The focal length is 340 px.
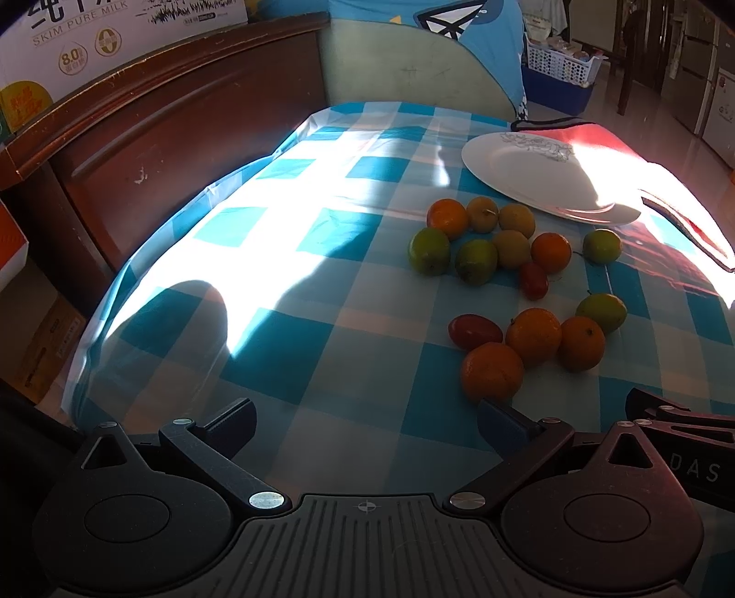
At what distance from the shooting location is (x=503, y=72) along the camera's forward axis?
383 millimetres

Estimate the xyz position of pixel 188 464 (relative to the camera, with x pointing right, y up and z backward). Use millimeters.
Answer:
(-45, -37, -72)

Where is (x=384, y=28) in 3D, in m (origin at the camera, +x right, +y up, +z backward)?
(0.024, 0.438, -0.382)

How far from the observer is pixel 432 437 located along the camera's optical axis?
0.545ft

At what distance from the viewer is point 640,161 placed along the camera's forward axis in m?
0.303

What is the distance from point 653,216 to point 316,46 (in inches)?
20.74

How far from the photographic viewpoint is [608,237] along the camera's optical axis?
21.5cm

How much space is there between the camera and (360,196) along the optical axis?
11.92 inches

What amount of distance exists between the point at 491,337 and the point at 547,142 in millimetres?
331

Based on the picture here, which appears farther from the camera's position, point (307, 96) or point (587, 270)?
point (307, 96)

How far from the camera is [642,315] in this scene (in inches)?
7.79

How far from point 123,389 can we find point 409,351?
199 millimetres

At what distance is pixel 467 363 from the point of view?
0.549ft

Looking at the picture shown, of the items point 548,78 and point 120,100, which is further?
point 548,78

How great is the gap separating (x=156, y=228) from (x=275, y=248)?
12.5cm

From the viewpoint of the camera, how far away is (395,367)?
19.3 centimetres

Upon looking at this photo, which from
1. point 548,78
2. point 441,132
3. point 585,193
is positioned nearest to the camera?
point 585,193
